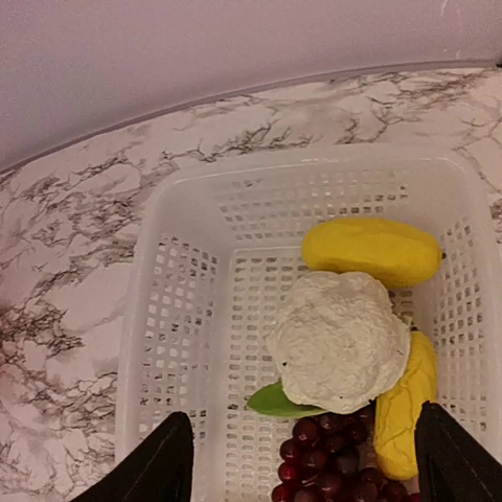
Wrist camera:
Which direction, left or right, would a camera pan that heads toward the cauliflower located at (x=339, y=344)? Right
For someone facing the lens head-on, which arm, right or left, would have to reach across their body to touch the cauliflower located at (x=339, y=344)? Right
